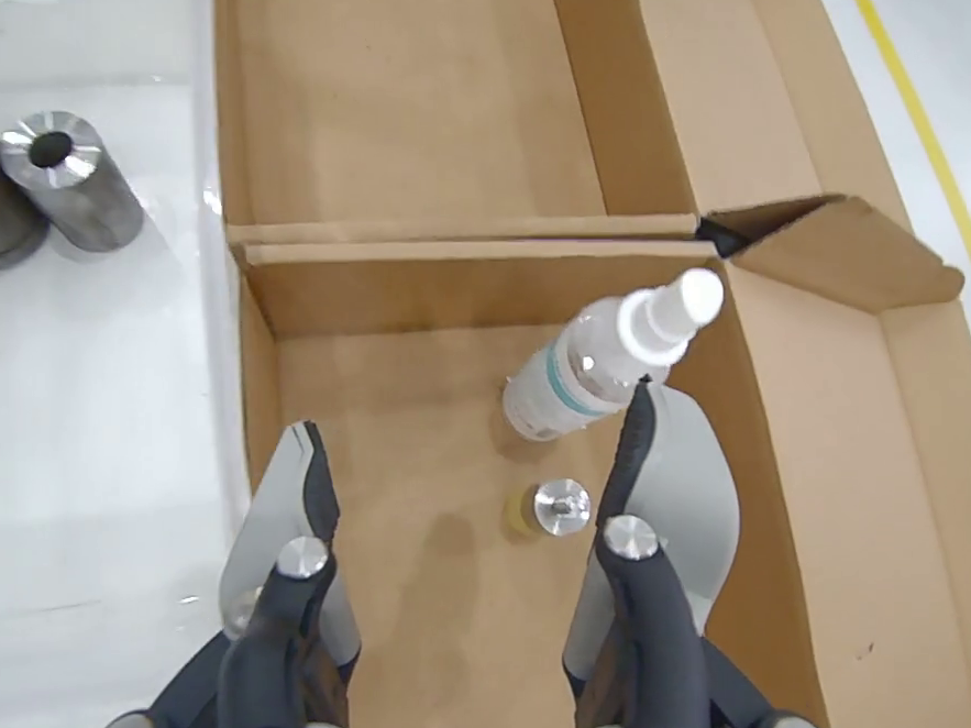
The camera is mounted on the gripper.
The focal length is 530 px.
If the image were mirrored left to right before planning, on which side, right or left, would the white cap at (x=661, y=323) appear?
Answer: Left
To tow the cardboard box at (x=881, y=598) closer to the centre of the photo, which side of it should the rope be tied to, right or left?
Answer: Left
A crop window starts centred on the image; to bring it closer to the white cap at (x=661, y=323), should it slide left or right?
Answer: Right
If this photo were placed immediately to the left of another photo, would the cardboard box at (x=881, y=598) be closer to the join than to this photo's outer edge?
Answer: Yes
